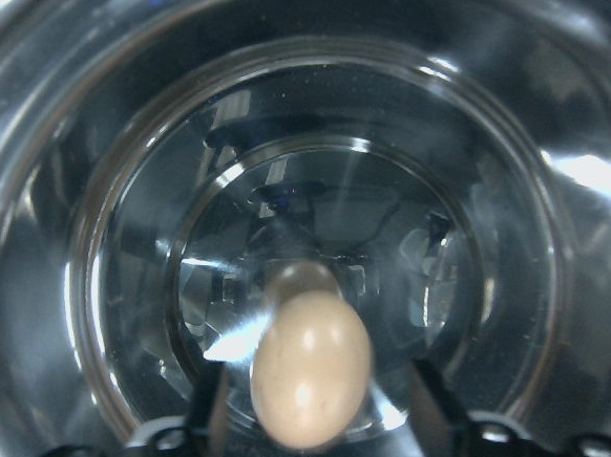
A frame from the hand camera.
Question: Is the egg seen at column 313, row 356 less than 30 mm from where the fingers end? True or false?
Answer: True

